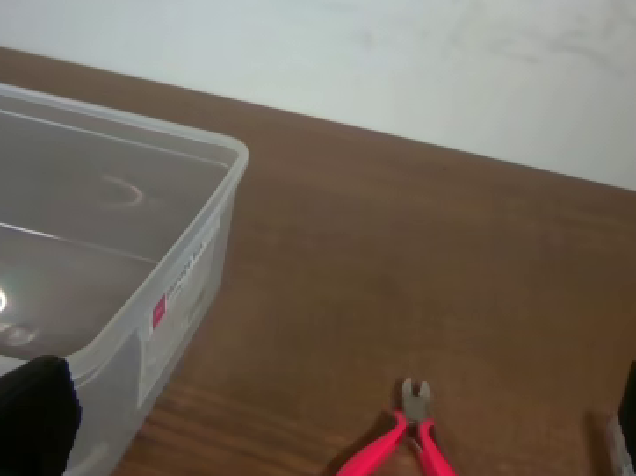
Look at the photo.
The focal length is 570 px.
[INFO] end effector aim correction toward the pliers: Right 0.034 m; down 0.169 m
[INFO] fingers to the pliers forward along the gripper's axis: 0.149 m
